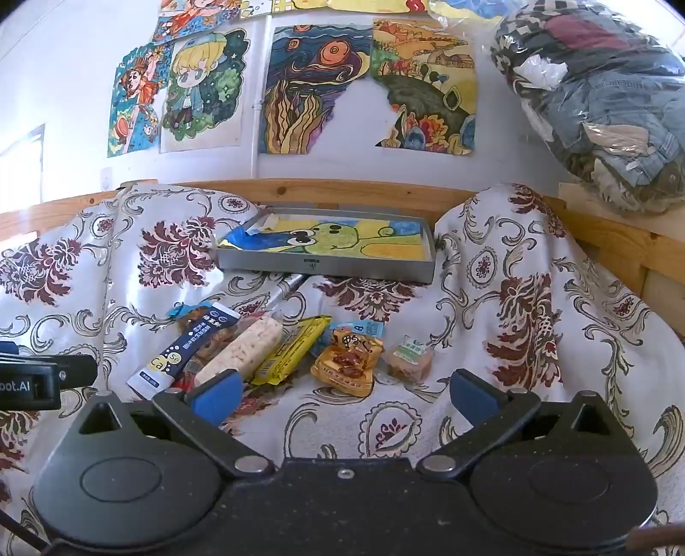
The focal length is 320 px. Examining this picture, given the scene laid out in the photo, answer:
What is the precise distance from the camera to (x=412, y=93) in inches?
25.17

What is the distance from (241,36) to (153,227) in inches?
22.88

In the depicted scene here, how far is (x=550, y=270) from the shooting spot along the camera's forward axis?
323mm

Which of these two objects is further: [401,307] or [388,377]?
[401,307]

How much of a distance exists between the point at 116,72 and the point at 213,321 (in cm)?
99.1

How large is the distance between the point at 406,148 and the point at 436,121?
0.103 m

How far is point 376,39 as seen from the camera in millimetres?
596

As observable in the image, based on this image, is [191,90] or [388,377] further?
[191,90]

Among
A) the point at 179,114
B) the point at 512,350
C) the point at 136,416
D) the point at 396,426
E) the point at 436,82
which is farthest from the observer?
the point at 179,114

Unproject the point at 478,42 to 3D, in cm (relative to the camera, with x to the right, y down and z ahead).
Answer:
(33.2, -63.9, 56.7)

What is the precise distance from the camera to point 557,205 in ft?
1.986

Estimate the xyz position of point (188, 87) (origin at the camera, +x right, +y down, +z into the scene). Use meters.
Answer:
(-0.434, -0.570, 0.663)

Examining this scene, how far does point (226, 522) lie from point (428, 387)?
293 mm

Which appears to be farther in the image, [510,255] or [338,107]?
[338,107]

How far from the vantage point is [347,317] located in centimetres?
42.1

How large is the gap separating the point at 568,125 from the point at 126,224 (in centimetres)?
77.7

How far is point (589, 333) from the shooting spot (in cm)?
23.8

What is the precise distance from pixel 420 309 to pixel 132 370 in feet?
1.187

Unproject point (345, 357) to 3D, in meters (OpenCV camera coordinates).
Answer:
(-0.001, 0.065, 0.333)

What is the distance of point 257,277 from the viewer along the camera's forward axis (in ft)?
1.658

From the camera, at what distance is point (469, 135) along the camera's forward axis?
66.0 cm

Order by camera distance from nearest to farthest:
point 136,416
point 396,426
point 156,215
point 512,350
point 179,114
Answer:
point 136,416
point 396,426
point 512,350
point 156,215
point 179,114

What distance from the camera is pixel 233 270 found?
20.31 inches
